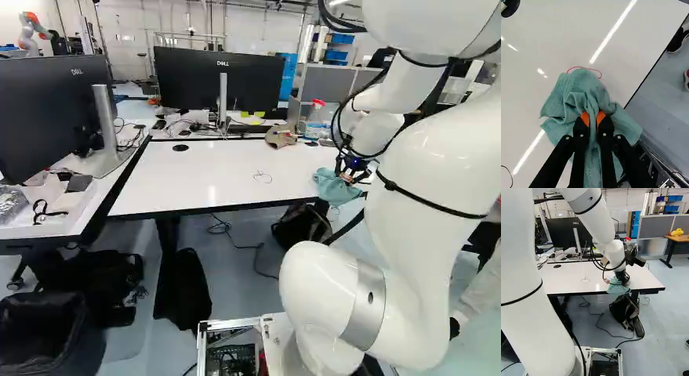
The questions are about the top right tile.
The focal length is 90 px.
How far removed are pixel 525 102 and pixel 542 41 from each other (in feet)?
0.59

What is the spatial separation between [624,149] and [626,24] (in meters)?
0.26

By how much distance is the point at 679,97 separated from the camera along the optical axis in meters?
0.86

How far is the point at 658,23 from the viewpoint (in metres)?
0.21

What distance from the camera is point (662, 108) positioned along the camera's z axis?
876 millimetres

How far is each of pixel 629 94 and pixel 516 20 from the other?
42.3 centimetres

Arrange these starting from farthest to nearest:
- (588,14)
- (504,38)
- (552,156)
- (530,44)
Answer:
(504,38) → (530,44) → (588,14) → (552,156)

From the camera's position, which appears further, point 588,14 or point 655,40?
point 588,14

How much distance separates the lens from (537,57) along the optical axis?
265 mm

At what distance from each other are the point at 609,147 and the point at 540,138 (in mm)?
208

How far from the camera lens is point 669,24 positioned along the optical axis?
0.20 meters

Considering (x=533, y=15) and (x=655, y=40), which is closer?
(x=655, y=40)

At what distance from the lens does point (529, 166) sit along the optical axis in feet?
0.75

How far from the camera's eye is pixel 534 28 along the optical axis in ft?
0.92

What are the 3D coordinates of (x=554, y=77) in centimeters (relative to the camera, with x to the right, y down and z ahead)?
(-10.9, -4.4, 24.6)

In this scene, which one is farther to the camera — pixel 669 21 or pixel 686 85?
pixel 686 85

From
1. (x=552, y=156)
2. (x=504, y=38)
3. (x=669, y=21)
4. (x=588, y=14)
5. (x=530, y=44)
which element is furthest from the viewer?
(x=504, y=38)

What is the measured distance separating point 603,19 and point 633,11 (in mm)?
73

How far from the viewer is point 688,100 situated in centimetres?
84.3

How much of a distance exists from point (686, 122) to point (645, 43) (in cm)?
99.8

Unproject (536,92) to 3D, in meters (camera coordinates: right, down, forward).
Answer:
(-0.159, -0.005, 0.251)

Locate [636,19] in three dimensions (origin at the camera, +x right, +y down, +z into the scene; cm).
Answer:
(9.5, -17.2, 22.0)

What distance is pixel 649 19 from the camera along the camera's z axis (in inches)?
8.42
